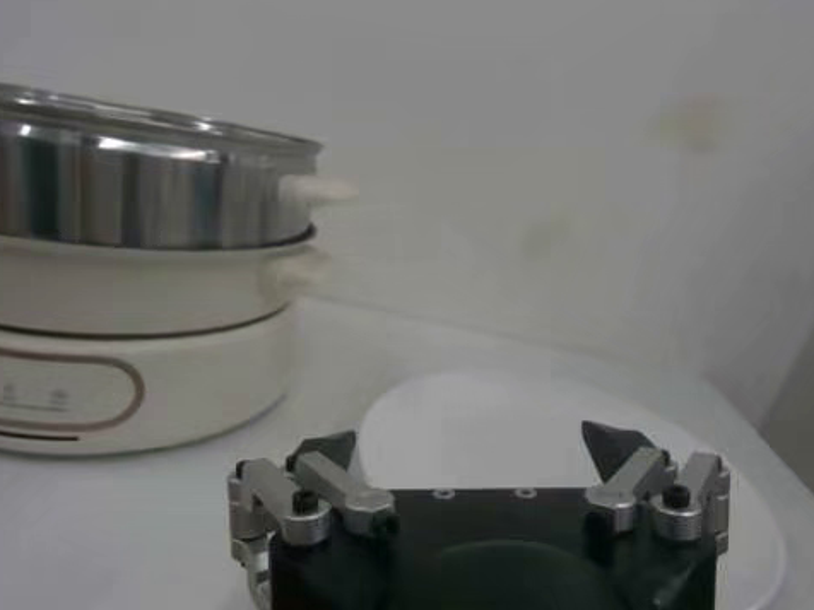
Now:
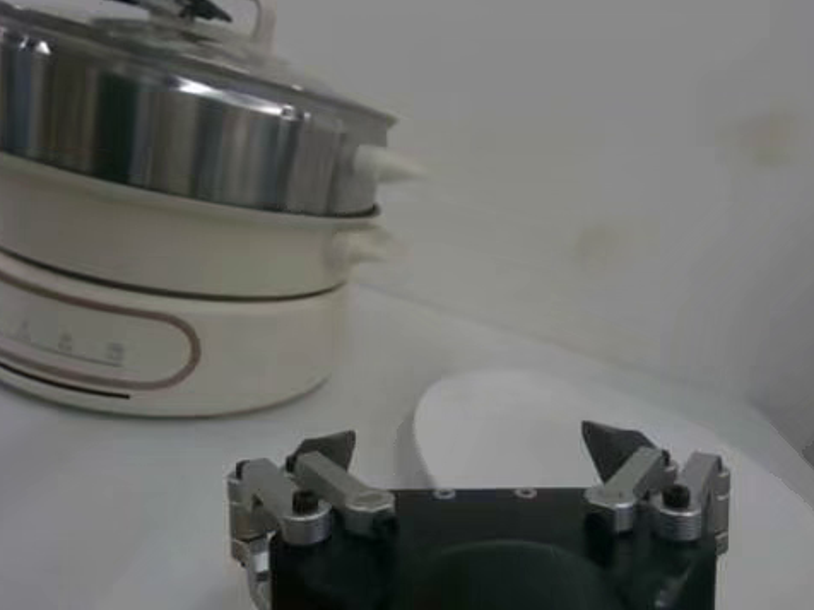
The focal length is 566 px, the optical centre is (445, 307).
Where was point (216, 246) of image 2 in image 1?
[150, 289]
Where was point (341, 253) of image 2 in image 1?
[276, 280]
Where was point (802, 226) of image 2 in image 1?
[737, 208]
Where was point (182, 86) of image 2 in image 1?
[101, 143]
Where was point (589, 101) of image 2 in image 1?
[523, 105]
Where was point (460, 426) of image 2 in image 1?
[411, 434]
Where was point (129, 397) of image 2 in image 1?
[77, 439]
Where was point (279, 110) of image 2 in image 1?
[202, 155]
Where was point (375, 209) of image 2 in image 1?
[310, 230]
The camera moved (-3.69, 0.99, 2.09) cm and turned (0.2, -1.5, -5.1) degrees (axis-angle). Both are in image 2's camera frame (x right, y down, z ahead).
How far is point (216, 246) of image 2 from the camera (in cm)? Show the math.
Match in image 1: (150, 289)
Lens distortion: small
Corrected for the turn = (150, 289) rotated by (-0.2, 1.5, 5.1) degrees = (171, 266)
Disparity in x = 171 - 216 = -45 px
Pixels from centre = 171 - 445 = -274 px
Depth = (focal length * move right - pixels from centre * move ahead) / disparity = (566 * (-3.69) - (-274) * 2.09) / (-45) = (-2088.54 - (-572.66)) / (-45) = -1515.88 / (-45) = 33.7 cm
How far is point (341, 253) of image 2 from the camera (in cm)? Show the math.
Match in image 1: (276, 280)
Lens distortion: small
Corrected for the turn = (276, 280) rotated by (-0.2, 1.5, 5.1) degrees = (295, 268)
Disparity in x = 295 - 341 = -46 px
Pixels from centre = 295 - 445 = -150 px
Depth = (focal length * move right - pixels from centre * move ahead) / disparity = (566 * (-3.69) - (-150) * 2.09) / (-46) = (-2088.54 - (-313.5)) / (-46) = -1775.04 / (-46) = 38.6 cm
